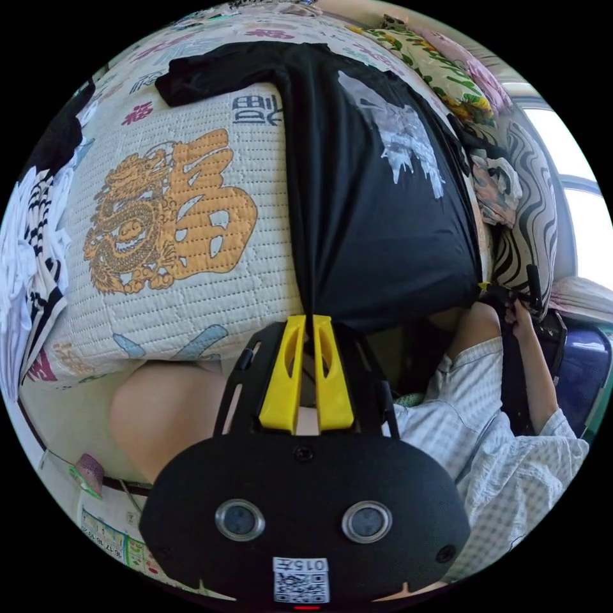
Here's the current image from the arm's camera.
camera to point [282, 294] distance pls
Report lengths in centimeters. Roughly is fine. 18 cm
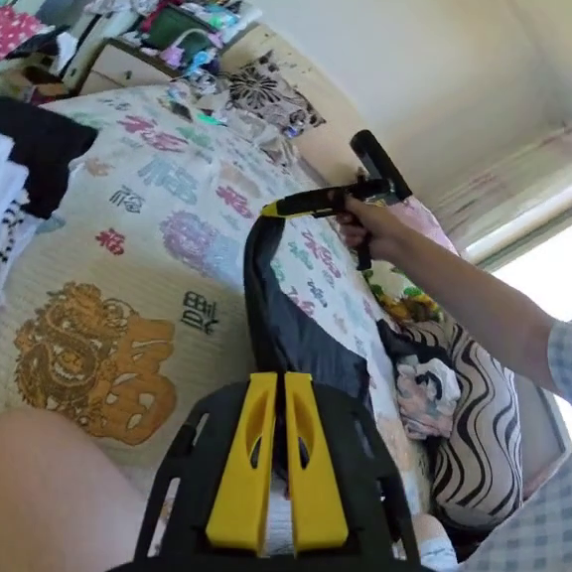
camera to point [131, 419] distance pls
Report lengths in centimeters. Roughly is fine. 24 cm
